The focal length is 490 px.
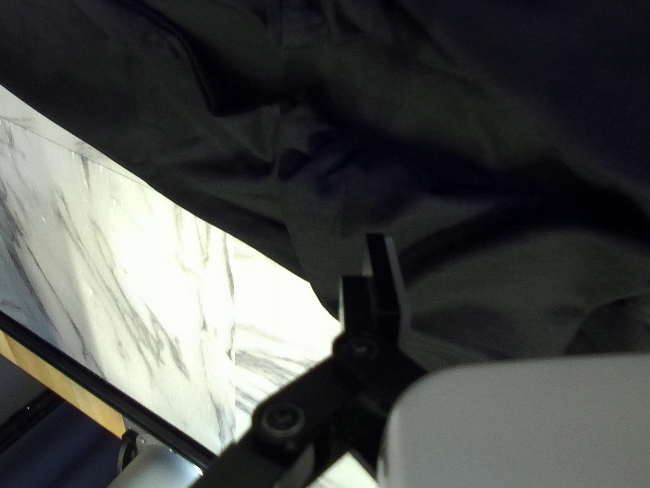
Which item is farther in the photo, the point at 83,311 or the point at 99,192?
the point at 83,311

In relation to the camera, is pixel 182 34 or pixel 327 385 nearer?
pixel 327 385

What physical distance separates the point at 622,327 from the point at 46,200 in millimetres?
405

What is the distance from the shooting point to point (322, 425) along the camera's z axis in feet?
0.303

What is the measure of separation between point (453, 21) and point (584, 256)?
0.091 meters

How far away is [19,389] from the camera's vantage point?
2.802 feet

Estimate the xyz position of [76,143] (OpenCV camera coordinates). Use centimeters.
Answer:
(-16.8, -6.8, 33.2)

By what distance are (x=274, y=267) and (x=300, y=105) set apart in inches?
4.49

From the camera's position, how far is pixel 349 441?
0.103 m

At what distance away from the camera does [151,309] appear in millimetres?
403

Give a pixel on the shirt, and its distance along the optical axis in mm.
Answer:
(475, 154), 188 mm

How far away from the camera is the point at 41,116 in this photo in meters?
0.338

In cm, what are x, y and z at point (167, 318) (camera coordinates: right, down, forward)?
(-13.0, 6.2, 39.9)

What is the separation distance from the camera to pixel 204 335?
382 mm

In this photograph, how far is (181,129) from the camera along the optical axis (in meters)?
0.266

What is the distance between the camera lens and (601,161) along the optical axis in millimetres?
151

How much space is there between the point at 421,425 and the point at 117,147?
0.275 m
